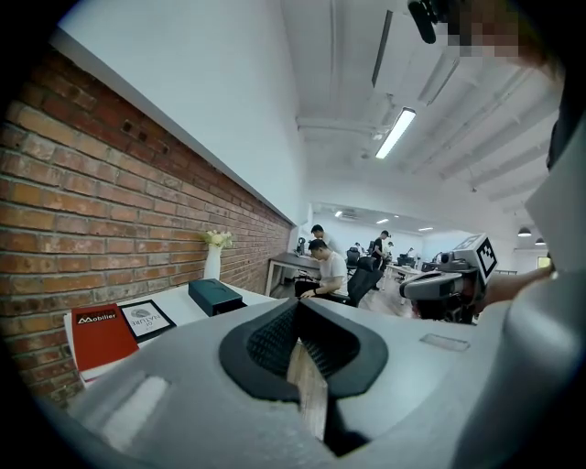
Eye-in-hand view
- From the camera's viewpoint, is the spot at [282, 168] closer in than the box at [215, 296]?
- No.
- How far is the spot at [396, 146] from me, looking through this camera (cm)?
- 233.9 centimetres.
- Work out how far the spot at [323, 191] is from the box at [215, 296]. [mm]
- 3357 millimetres.
